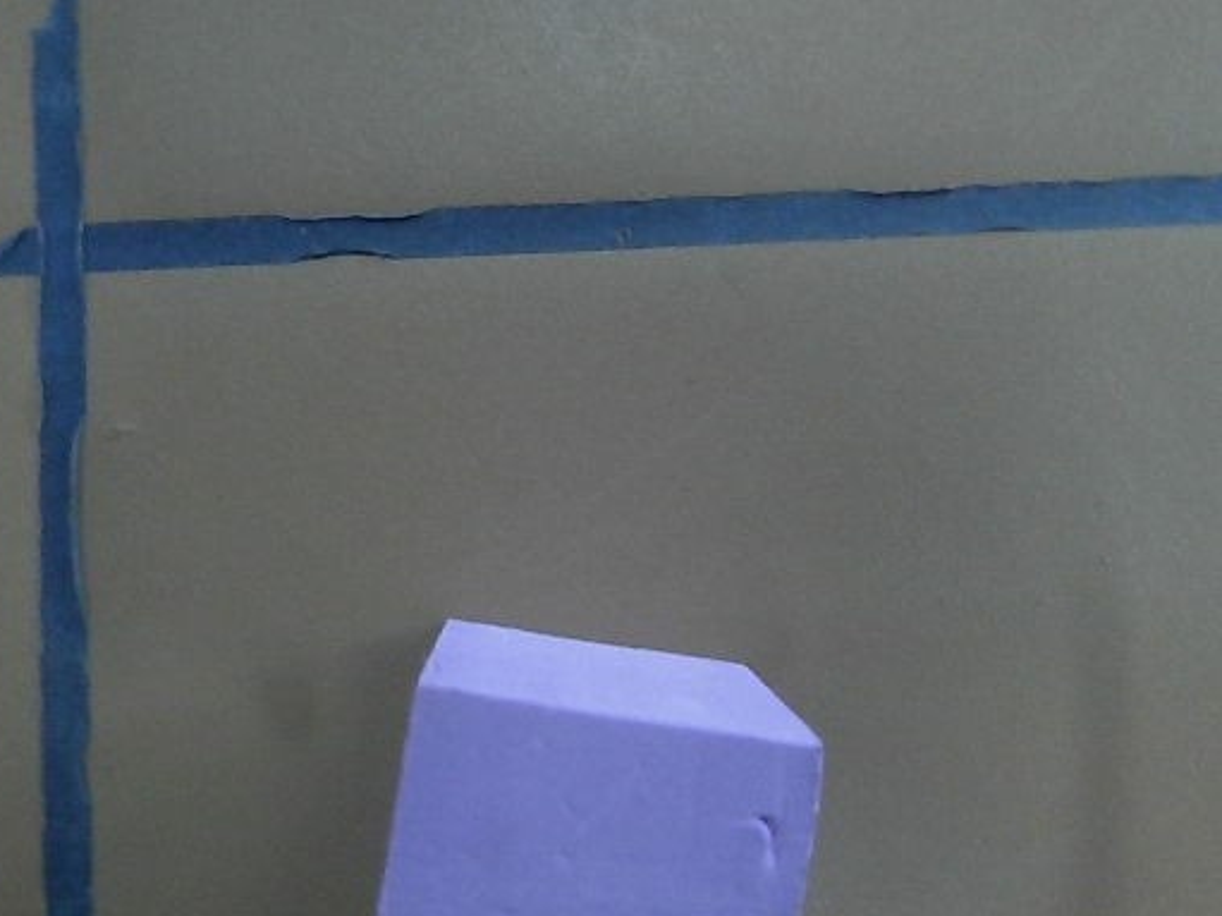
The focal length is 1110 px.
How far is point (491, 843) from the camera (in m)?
0.157
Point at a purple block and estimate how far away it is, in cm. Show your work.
Location: (596, 838)
Edge pixels: (395, 803), (809, 868)
Size in pixels = √((809 - 395)² + (868 - 803)²) = 419 px
Physical size ≈ 6.0 cm
Distance from the camera = focal length · physical size / size in pixels = 1110 · 6.0 / 419 = 15.9 cm
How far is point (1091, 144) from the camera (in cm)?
22.5
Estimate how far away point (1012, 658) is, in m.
0.220
